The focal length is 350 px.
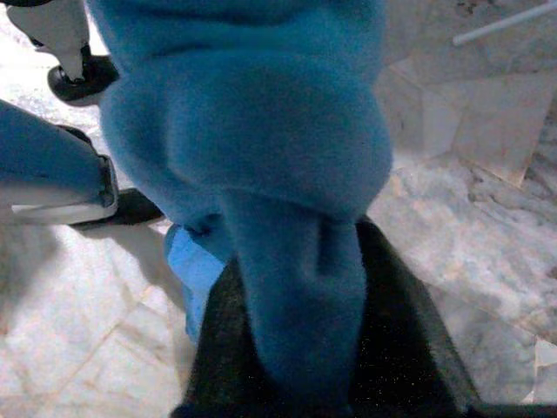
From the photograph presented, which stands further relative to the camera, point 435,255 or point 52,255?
point 435,255

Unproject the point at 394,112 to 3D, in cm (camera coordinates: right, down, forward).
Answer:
(26.5, -21.3, 80.5)

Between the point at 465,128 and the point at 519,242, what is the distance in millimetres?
299

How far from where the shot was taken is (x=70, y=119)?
0.667 m

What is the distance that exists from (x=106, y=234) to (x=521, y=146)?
0.965 metres

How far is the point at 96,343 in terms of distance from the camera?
2.185 feet

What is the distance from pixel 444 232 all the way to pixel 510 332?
0.281m

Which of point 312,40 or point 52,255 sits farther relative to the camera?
point 52,255

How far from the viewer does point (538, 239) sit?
2.766ft

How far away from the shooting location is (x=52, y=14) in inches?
16.91

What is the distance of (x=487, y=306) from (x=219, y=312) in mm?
917

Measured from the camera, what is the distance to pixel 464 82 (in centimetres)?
84.8

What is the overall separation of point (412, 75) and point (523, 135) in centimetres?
32.2

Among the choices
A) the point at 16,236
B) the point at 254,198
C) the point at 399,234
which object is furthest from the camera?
the point at 399,234

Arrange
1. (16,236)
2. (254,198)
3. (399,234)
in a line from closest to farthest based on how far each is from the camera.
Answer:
(254,198) < (16,236) < (399,234)

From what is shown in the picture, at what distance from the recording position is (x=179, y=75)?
0.062 meters

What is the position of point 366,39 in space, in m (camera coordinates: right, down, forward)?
(0.019, -0.036, 0.076)

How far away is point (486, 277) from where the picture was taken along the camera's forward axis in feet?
2.663

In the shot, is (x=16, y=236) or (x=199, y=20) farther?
(x=16, y=236)

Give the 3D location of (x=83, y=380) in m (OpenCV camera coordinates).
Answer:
(-0.368, 0.328, 0.660)

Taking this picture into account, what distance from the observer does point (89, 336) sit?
664 mm

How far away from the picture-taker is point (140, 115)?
0.065 m

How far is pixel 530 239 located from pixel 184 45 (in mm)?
998
